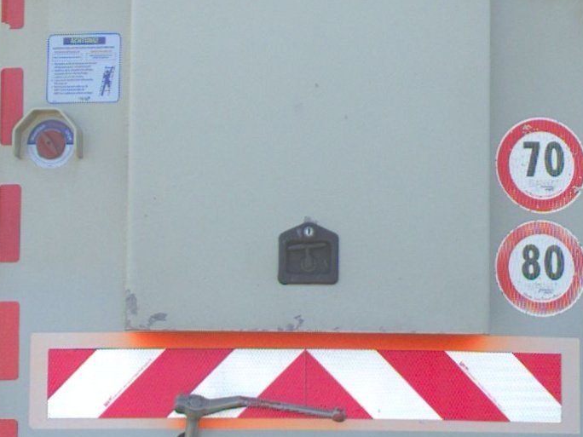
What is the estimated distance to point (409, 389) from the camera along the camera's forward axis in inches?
231

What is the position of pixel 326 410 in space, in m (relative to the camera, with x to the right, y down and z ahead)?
(0.07, 0.38, 5.86)

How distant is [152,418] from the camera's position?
5.89m

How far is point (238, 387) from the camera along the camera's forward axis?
587 cm

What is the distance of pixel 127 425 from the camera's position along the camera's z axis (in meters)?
5.84

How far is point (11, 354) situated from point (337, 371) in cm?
67

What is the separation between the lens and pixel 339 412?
582 cm

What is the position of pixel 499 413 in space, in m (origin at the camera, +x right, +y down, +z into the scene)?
(0.42, 0.39, 5.88)

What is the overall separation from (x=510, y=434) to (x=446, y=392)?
0.51ft

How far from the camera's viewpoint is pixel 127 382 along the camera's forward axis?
5858 mm

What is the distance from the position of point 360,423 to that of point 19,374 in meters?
0.70

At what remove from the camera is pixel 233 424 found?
19.1ft

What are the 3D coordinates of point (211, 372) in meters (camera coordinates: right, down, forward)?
(-0.16, 0.31, 5.85)

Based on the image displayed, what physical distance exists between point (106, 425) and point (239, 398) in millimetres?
273

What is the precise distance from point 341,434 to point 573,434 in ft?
1.54

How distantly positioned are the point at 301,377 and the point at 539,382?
1.59ft

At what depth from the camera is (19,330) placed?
233 inches

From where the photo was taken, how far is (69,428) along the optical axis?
5906 mm
